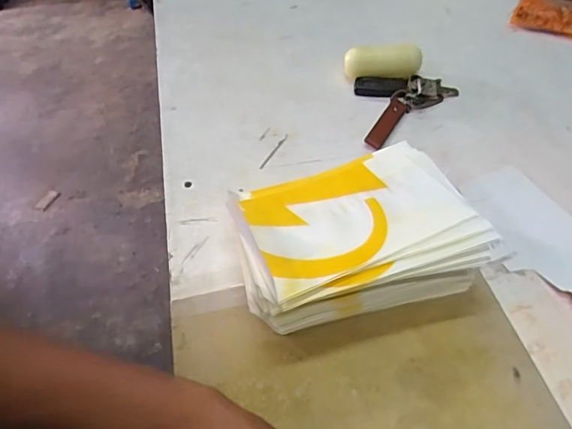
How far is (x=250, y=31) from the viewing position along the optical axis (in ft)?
2.413

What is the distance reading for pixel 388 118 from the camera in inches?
21.96

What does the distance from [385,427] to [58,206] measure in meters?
1.459

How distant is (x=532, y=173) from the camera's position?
50.5 centimetres

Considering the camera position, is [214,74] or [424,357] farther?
[214,74]

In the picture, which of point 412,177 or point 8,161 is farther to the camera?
point 8,161

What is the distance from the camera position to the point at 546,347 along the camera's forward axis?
0.372m

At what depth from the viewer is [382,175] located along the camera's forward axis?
0.415 m

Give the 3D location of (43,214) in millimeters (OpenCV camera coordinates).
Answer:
(-805, -1, 1503)

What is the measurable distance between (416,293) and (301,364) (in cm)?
11.5

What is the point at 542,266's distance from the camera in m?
0.418

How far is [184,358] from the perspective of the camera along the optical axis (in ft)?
1.263

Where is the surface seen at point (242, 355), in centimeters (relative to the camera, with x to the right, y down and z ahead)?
(-3.7, 11.9, 38.0)

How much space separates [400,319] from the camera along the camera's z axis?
0.393m

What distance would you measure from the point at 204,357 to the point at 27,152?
5.218 feet

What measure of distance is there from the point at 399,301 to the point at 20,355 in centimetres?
29.7

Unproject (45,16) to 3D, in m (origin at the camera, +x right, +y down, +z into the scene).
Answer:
(-1.265, -1.040, 2.385)

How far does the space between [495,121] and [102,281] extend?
113.4 cm

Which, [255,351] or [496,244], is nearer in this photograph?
[255,351]

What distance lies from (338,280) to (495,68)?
1.520ft

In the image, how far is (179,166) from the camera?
543mm

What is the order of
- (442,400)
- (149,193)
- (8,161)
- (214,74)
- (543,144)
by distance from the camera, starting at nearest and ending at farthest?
(442,400), (543,144), (214,74), (149,193), (8,161)

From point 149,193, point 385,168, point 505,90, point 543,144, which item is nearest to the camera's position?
point 385,168
